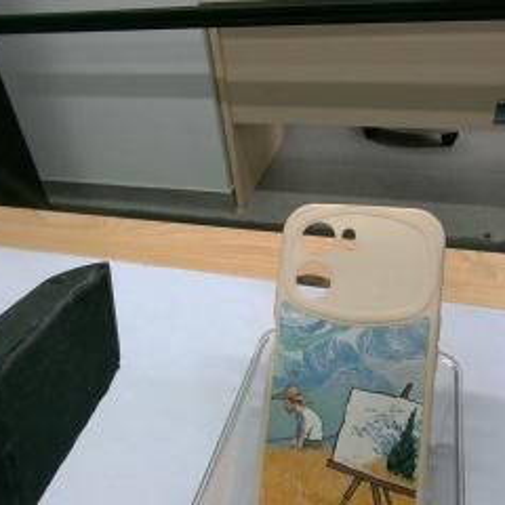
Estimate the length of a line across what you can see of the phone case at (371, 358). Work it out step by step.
Physical size ≈ 7.6 cm
Endpoints: (274, 350), (433, 364)
Size in the image = √((433 - 274)² + (364 - 350)²) = 160 px
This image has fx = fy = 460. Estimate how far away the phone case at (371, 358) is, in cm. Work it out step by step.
Distance from the camera = focal length × physical size / size in the image = 460 × 7.6 / 160 = 21.9 cm
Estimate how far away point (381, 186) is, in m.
1.730
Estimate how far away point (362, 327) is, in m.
0.221
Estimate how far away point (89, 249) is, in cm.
48.0
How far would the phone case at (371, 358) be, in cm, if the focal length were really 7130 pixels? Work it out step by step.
Distance from the camera = focal length × physical size / size in the image = 7130 × 7.6 / 160 = 338.7 cm
